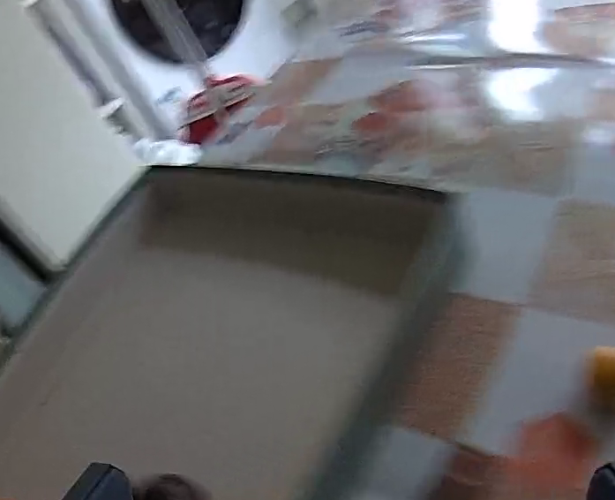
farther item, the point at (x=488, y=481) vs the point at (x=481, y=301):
The point at (x=481, y=301).
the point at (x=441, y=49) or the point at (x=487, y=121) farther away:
The point at (x=441, y=49).
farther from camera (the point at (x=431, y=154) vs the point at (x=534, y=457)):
The point at (x=431, y=154).
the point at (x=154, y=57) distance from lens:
52 inches.
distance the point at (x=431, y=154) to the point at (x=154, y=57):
49 inches.
